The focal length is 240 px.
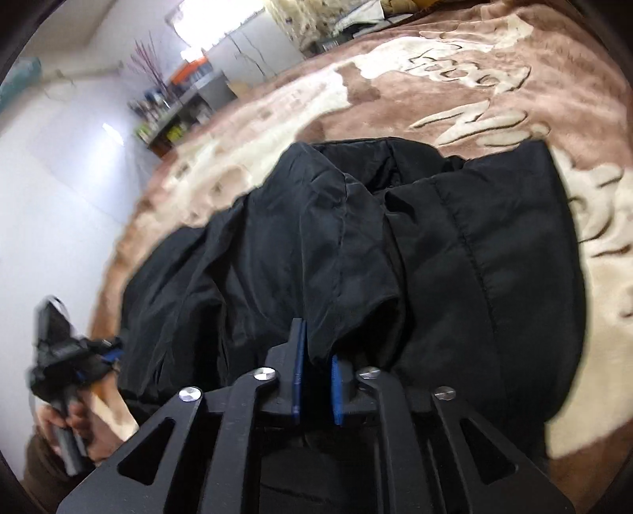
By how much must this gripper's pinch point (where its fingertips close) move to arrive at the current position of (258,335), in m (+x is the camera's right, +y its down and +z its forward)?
(-0.035, 0.005, 0.010)

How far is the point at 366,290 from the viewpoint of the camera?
0.303 ft

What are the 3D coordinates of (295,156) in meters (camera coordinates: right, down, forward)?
(-0.014, -0.081, 0.169)

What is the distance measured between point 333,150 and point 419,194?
105 millimetres

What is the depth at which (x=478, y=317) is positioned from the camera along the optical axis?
3.26 inches

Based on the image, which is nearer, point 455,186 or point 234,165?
point 455,186

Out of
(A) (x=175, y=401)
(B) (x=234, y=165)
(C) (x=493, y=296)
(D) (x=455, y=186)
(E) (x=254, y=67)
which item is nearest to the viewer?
(A) (x=175, y=401)

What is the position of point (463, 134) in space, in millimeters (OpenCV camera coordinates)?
(177, -156, 218)

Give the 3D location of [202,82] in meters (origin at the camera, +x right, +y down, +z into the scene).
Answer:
(-0.746, -1.219, 1.149)

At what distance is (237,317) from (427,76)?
0.495 m

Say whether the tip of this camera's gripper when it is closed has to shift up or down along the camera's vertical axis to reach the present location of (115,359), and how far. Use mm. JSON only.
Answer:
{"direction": "down", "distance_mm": 92}

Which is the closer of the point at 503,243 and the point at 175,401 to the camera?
the point at 175,401

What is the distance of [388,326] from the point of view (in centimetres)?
9.4

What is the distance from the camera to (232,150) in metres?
0.572

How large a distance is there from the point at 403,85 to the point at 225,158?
458 millimetres

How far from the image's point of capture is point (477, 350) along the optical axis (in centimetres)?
7.9

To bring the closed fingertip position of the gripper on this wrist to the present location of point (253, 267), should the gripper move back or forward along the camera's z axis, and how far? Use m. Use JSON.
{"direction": "forward", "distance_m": 0.034}

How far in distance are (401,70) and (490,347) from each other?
545 millimetres

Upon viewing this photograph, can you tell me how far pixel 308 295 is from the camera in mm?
108

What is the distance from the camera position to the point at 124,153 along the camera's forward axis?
126.9 cm

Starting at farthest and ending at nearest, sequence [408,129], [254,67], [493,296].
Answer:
[254,67] > [408,129] > [493,296]

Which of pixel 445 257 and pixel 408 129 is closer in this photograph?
pixel 445 257

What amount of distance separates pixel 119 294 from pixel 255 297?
561 millimetres

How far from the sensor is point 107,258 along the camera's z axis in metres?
1.112

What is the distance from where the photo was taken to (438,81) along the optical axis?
291 mm

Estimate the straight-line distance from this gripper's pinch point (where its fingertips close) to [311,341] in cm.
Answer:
3.4

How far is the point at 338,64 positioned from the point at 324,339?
81.0cm
